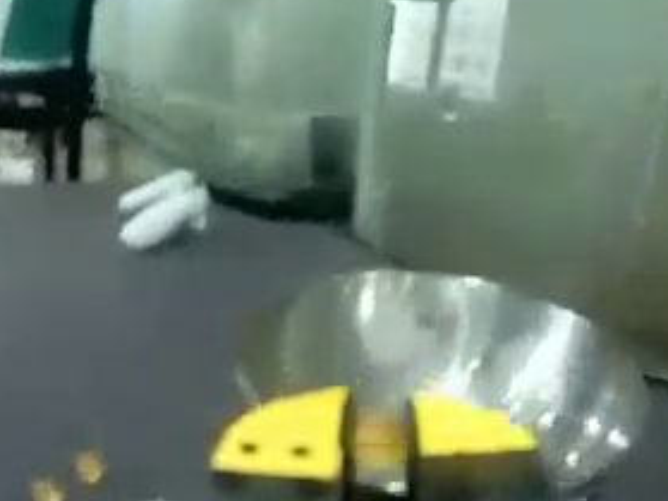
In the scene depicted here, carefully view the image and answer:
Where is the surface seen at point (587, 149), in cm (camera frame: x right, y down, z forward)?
(26.6, -9.9, 47.3)

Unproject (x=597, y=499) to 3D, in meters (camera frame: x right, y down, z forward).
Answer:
(0.150, 0.158, 0.247)

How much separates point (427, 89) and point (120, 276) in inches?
17.22

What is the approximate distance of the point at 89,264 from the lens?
0.48 metres

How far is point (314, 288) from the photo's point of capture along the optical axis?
303 millimetres

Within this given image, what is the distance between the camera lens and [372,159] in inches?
28.54

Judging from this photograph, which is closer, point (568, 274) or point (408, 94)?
point (568, 274)

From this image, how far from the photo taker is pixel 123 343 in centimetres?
36.4

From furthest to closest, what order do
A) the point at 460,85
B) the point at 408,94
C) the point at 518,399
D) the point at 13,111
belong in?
the point at 13,111, the point at 408,94, the point at 460,85, the point at 518,399

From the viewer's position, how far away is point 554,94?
0.49 meters

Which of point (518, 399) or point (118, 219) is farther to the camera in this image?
point (118, 219)

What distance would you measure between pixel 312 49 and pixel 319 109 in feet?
0.34

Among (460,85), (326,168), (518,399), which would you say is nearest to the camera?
(518,399)

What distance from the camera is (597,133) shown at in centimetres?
46.0

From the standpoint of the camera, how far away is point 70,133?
0.87m

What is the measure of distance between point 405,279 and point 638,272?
0.956 feet

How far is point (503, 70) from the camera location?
0.53 m

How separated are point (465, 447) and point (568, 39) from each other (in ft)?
1.66

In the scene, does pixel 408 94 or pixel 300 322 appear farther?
pixel 408 94

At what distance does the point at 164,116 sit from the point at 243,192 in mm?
684

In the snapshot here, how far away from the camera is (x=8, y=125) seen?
1529 mm

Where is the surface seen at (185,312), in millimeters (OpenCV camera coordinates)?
(-130, 57, 429)

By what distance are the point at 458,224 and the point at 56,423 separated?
508 millimetres
